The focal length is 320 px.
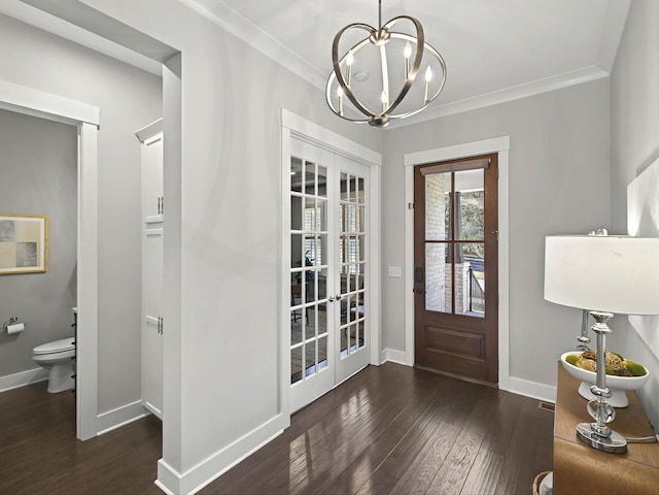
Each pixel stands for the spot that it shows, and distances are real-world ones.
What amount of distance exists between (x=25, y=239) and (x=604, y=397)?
4.69 m

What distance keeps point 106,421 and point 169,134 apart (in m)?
2.10

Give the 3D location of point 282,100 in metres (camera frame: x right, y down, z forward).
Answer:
(-0.35, -1.09, 2.42)

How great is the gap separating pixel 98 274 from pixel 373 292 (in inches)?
99.4

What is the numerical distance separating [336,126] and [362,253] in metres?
1.34

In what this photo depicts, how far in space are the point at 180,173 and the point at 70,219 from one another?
2.77 m

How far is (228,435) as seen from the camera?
2.00 metres

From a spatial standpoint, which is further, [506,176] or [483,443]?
[506,176]

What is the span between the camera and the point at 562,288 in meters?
1.12

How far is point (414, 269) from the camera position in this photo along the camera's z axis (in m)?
3.58

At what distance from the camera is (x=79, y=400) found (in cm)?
226

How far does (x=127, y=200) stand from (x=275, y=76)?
4.90 ft

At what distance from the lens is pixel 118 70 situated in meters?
2.53

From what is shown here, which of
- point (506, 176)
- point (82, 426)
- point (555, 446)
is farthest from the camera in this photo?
point (506, 176)

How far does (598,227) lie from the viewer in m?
2.60

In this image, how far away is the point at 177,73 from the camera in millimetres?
1791

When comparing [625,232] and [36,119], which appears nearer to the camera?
[625,232]

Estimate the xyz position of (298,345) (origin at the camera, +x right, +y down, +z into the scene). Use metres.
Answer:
(-0.25, 0.80, 2.63)

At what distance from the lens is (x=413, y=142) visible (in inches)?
141

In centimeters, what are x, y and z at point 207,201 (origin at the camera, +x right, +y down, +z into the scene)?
(-72, -27, 190)

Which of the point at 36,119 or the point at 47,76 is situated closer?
the point at 47,76

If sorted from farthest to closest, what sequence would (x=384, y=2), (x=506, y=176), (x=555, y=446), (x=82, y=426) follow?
(x=506, y=176) > (x=82, y=426) > (x=384, y=2) > (x=555, y=446)

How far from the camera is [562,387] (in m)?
1.68
